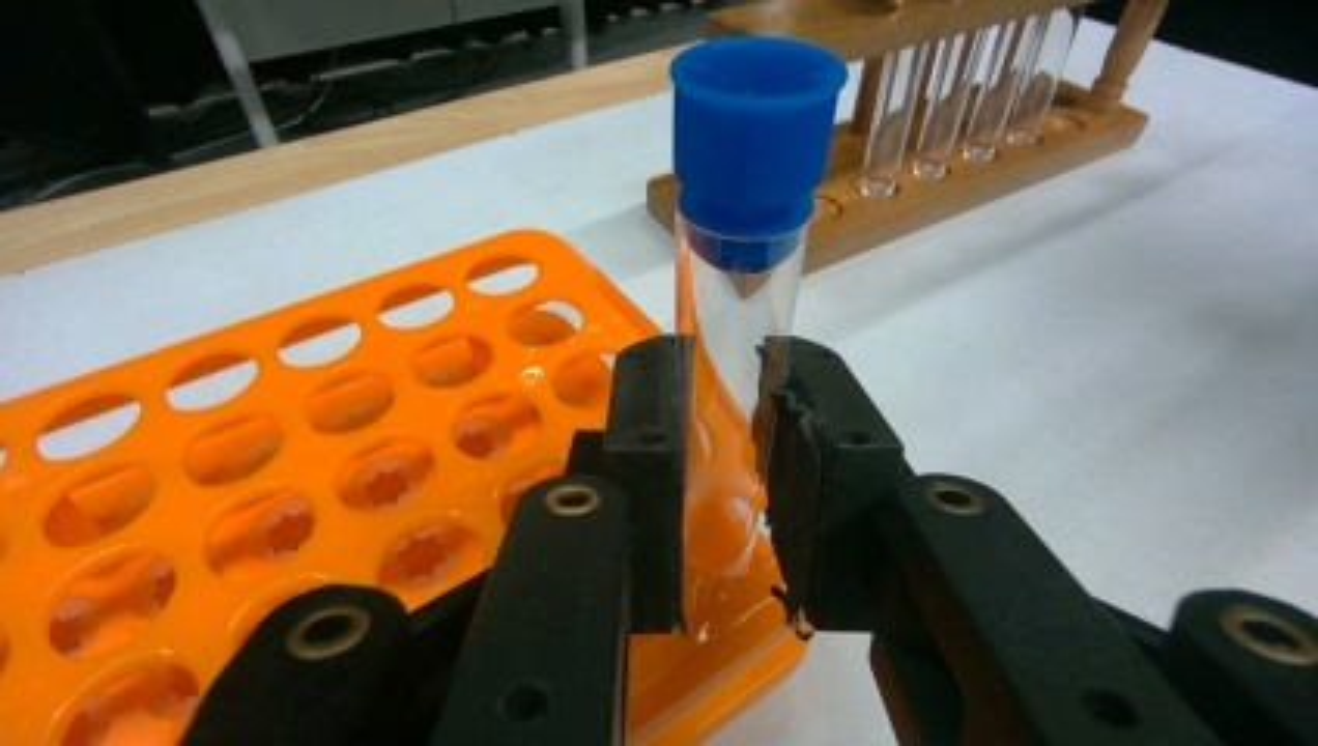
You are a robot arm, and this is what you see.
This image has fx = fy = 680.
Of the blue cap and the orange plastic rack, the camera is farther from the orange plastic rack.
